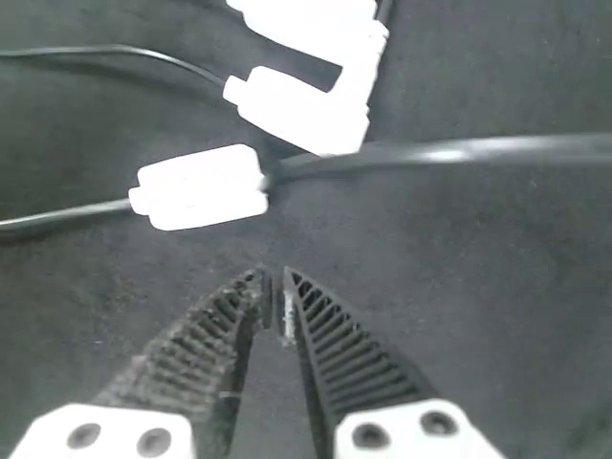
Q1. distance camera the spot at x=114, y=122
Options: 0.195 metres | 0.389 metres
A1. 0.195 metres

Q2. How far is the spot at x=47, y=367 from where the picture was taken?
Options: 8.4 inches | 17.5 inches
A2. 8.4 inches

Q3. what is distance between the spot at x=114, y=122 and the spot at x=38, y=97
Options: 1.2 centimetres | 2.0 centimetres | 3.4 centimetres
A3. 3.4 centimetres

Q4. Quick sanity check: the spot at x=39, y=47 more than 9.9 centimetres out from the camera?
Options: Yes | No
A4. Yes

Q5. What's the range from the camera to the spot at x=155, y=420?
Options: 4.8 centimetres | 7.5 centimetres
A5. 7.5 centimetres

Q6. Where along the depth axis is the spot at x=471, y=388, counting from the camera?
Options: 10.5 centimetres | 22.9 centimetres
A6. 22.9 centimetres

